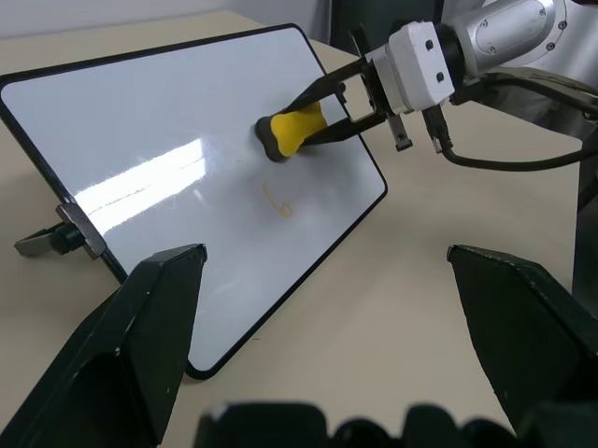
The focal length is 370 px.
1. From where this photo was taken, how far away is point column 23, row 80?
Approximately 193mm.
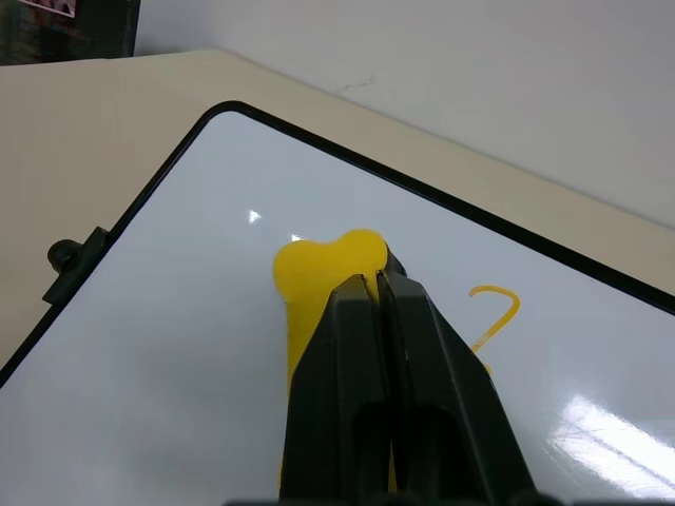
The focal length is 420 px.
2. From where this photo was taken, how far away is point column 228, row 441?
Approximately 121mm.
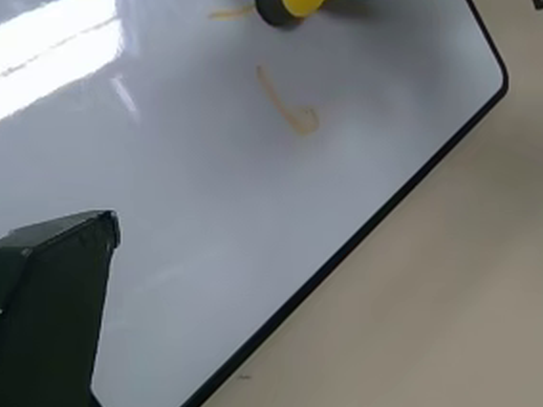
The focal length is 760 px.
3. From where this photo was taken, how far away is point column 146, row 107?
Approximately 250mm.
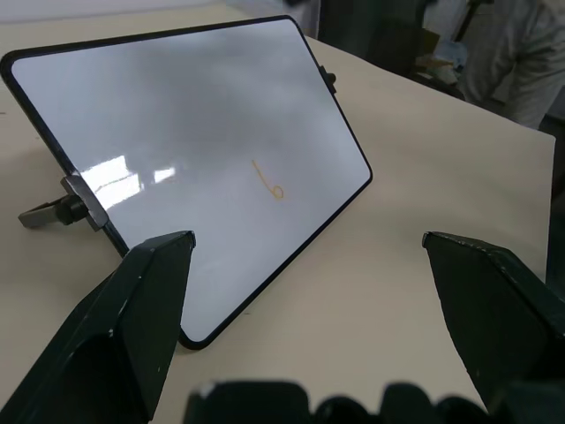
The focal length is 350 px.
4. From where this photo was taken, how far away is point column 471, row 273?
Approximately 81mm.
